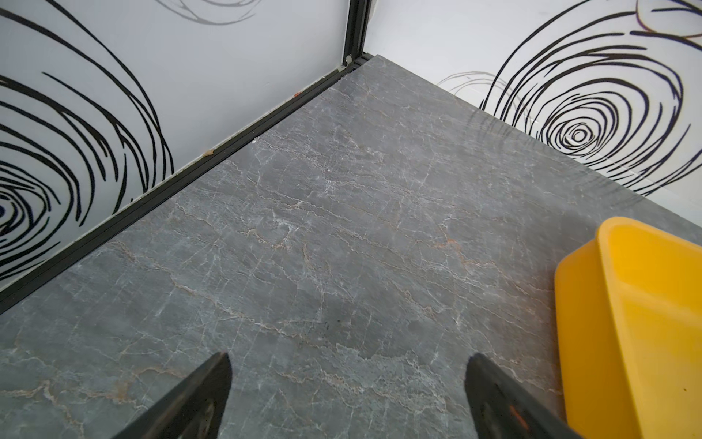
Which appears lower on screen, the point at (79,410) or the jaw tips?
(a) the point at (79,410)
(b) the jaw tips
a

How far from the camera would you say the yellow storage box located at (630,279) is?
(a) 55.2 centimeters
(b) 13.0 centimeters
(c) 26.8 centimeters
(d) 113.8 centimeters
c

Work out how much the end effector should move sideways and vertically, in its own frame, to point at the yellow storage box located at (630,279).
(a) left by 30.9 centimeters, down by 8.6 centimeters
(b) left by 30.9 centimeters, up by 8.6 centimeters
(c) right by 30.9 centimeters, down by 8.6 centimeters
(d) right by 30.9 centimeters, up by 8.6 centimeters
c

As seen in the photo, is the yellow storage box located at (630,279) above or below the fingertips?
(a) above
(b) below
a

